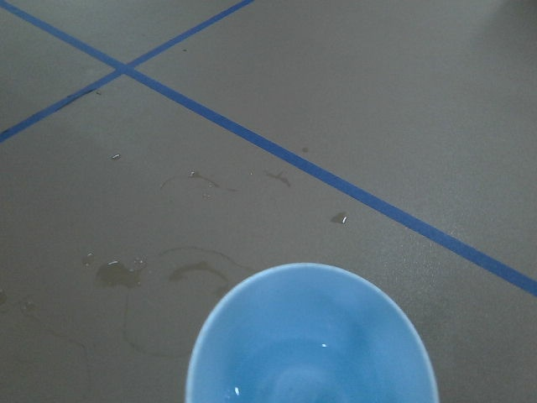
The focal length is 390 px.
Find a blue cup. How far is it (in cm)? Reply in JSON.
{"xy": [304, 332], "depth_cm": 15.9}
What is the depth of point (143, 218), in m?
0.250
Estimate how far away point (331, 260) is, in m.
0.233
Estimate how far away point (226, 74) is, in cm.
35.1
